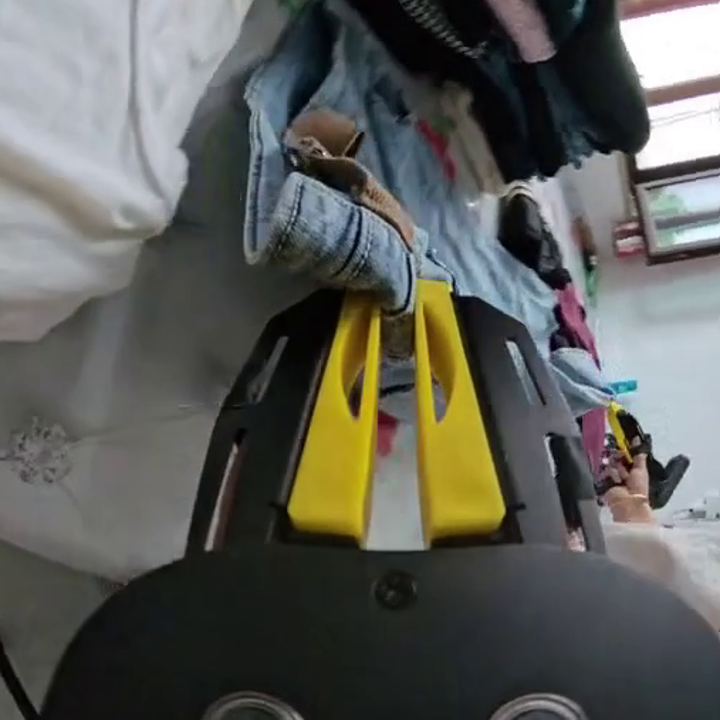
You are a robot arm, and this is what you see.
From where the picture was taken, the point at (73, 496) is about 28.3 centimetres away.
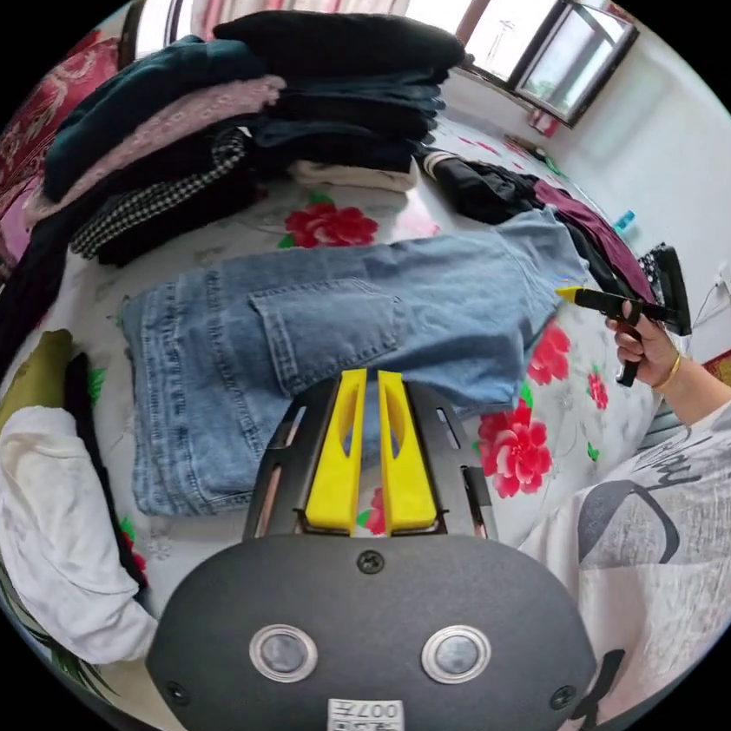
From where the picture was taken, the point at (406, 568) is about 4.4 centimetres away.
